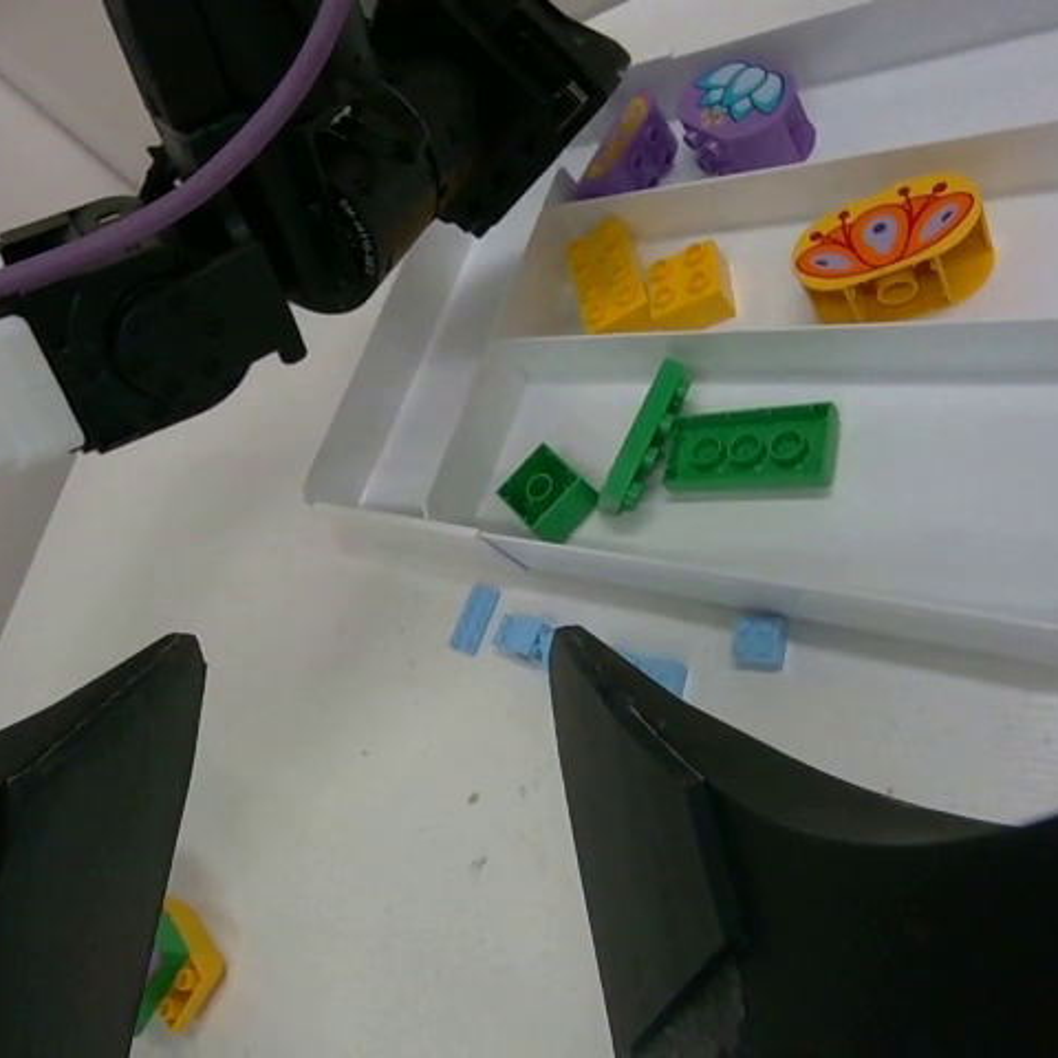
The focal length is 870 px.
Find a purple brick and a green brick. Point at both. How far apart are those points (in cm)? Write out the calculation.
Purple brick: pixel (741, 115), depth ≈ 38.4 cm
Green brick: pixel (757, 450), depth ≈ 33.6 cm
Gap across the image ≈ 15.5 cm
Depth gap = 38.4 − 33.6 = 4.8 cm
Straight-line distance = √(gap across the image² + depth gap²) = √(15.5² + 4.8²) = 16.2 cm
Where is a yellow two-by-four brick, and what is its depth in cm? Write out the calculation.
Pixel: (605, 265)
Edges: (575, 286), (640, 271)
Size in pixels = √((640 − 575)² + (286 − 271)²) = 67 px
True size ≈ 3.3 cm
Distance = focal length × true size ÷ size in pixels = 870 × 3.3 ÷ 67 = 42.9 cm
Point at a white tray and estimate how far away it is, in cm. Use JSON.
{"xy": [397, 419], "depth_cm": 50.7}
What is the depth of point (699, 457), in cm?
35.6
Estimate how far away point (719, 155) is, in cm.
39.7
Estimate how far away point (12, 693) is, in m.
0.687
